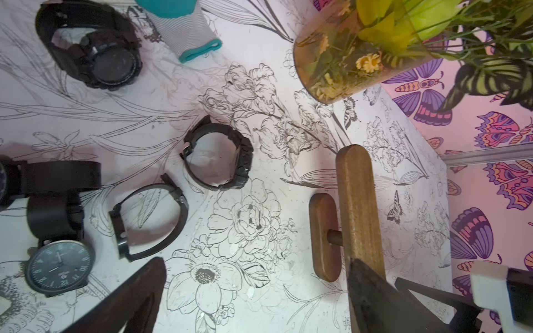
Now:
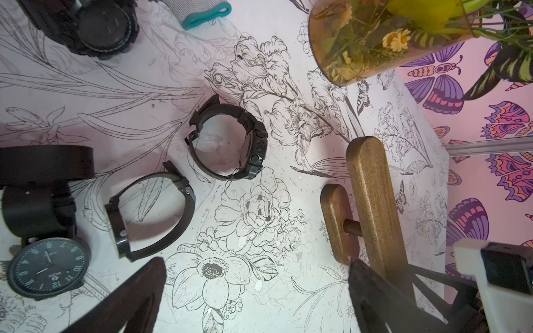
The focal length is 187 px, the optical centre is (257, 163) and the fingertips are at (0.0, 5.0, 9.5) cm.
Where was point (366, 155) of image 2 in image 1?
[349, 162]
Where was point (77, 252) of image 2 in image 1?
[84, 254]
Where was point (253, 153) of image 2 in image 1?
[239, 165]
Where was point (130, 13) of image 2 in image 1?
[135, 54]
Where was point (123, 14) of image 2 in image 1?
[129, 55]
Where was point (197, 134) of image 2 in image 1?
[191, 150]
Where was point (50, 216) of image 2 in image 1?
[64, 220]
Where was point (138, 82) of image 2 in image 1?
[140, 108]
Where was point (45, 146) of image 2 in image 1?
[63, 162]
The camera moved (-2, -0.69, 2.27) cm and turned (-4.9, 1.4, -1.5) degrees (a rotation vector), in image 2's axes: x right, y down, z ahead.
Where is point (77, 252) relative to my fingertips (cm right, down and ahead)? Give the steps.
In image 1: (84, 254)
Lens distortion: small
With the camera's turn undone = (84, 254) rotated by (4.9, -1.4, 1.5) degrees = (80, 232)
Shift in y = 232 - 252 = -20 px
Pixels from centre = 232 - 163 = 69 px
Depth = (focal length * move down - pixels from centre * move ahead) / shift = (187 * (-0.69) - 69 * 2.27) / (-20) = (-129.03 - 156.63) / (-20) = -285.66 / (-20) = 14.3 cm
Right of the camera ≈ -13.8 cm
Down from the camera ≈ 6.5 cm
From the fingertips = (right, down, depth) - fingertips = (-13.8, 6.5, 14.3) - (0.0, 5.0, 9.5) = (-13.8, 1.5, 4.8) cm
Between the fingers? no
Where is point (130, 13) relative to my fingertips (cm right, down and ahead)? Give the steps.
In image 1: (135, 54)
Lens distortion: small
With the camera's turn undone = (135, 54) rotated by (4.9, -1.4, 1.5) degrees = (124, 26)
Shift in y = 26 - 13 = 13 px
Pixels from centre = 26 - 163 = -137 px
Depth = (focal length * move down - pixels from centre * move ahead) / shift = (187 * (-0.69) - (-137) * 2.27) / 13 = (-129.03 - (-310.99)) / 13 = 181.96 / 13 = 14.0 cm
Right of the camera ≈ -9.5 cm
Down from the camera ≈ -10.5 cm
From the fingertips = (right, down, depth) - fingertips = (-9.5, -10.5, 14.0) - (0.0, 5.0, 9.5) = (-9.5, -15.5, 4.5) cm
Between the fingers? no
